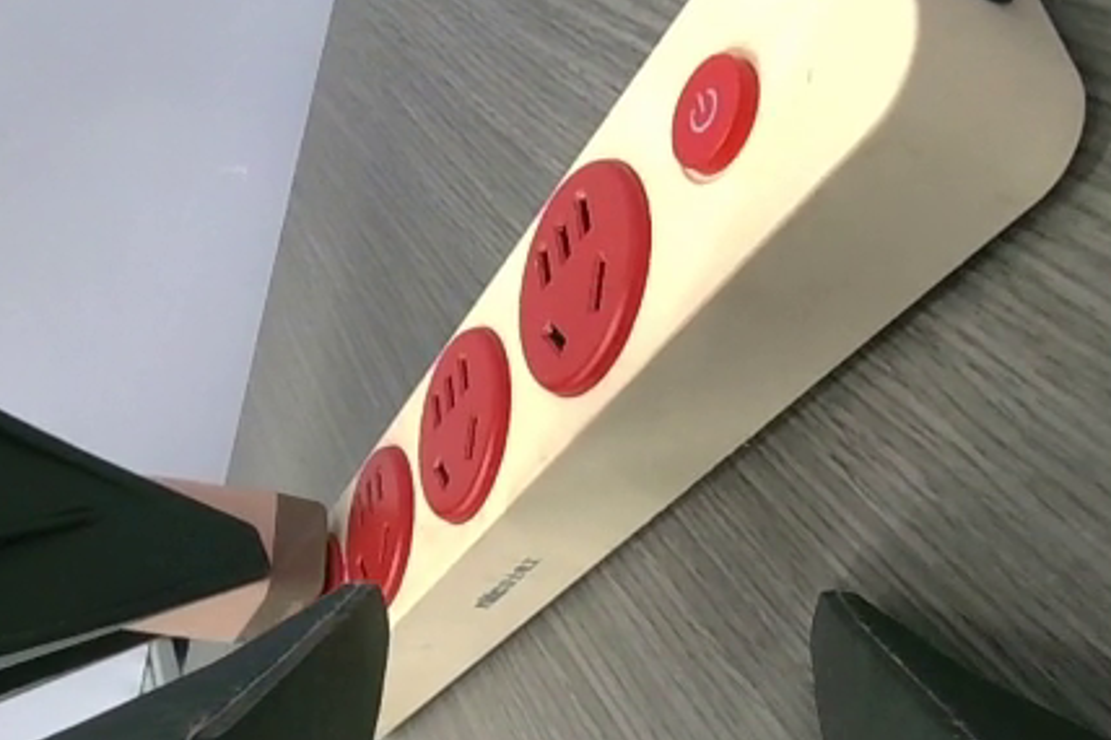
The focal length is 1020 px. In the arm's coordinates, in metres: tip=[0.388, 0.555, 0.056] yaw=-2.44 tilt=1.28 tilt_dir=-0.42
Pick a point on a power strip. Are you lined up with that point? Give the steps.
Power strip: at (844, 120)
Going straight down, the gripper lands at: (748, 617)
Error right in the picture ≈ 0.056 m
Error up in the picture ≈ 0.049 m
Picture right, in the arm's axes = (cos(yaw), sin(yaw)) = (cos(-2.44), sin(-2.44)) = (-0.764, -0.645)
Picture up, in the arm's axes = (-sin(yaw), cos(yaw)) = (0.645, -0.764)
Move = error right × picture right + error up × picture up = 0.056 × (-0.764, -0.645) + 0.049 × (0.645, -0.764) = (-0.011, -0.074) m
Goal = tip + move = (0.388, 0.555) + (-0.011, -0.074) = (0.377, 0.481) m
Length of the move = √((-0.011)² + (-0.074)²) = 0.075 m
Lined up (within 0.02 m)? 0.075 ≥ 0.02, so no
